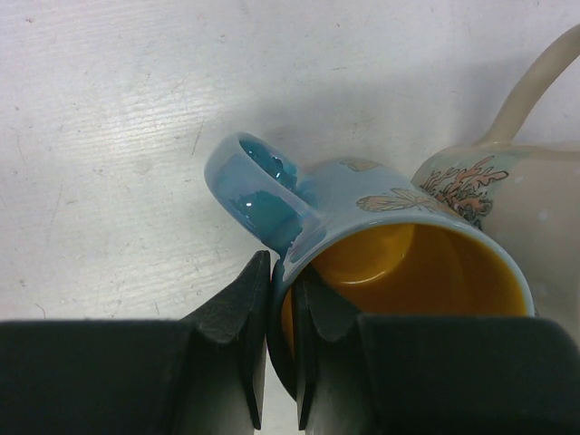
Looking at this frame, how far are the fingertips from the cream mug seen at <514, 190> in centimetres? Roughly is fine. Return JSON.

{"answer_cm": 10}

